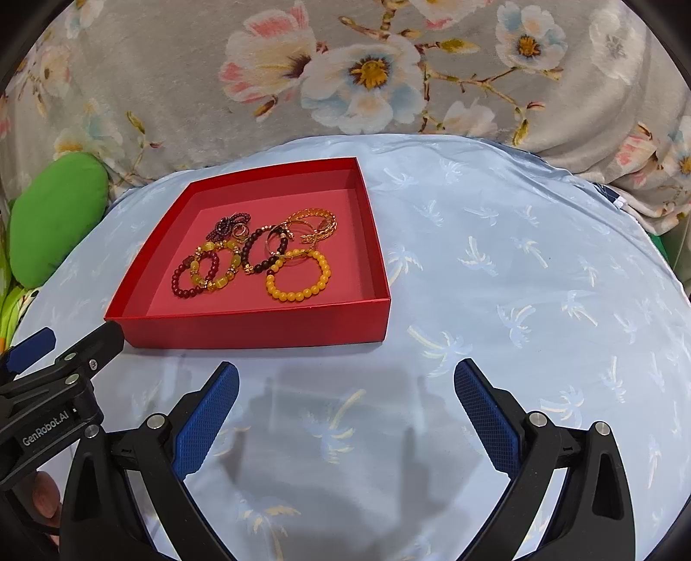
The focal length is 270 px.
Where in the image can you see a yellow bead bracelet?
(216,266)

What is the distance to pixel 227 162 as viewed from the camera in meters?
0.48

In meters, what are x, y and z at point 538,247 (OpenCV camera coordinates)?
(0.232, -0.051, 0.262)

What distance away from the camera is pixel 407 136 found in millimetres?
437

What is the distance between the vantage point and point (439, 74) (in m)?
0.33

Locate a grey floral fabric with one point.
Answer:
[173,86]

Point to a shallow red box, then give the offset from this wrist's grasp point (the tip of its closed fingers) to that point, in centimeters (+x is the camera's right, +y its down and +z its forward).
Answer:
(259, 330), offset (-6.0, -0.9, 4.3)

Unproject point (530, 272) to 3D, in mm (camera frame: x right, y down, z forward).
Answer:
(195, -19, 237)

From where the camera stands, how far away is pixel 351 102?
0.40 metres

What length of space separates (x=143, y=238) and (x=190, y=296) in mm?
179

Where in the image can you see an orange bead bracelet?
(298, 274)

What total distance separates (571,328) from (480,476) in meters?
0.17

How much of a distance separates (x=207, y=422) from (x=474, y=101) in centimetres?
57.4

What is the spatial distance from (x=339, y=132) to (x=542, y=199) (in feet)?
1.26

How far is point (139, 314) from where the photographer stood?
0.21m

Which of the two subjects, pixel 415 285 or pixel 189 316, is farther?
pixel 415 285

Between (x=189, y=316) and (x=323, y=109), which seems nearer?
(x=189, y=316)

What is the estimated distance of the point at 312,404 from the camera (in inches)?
6.50

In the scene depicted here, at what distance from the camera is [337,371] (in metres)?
0.18

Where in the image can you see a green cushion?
(56, 216)

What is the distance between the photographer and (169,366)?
18.2cm

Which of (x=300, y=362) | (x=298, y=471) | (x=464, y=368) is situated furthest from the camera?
(x=300, y=362)

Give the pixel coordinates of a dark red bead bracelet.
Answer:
(190,276)
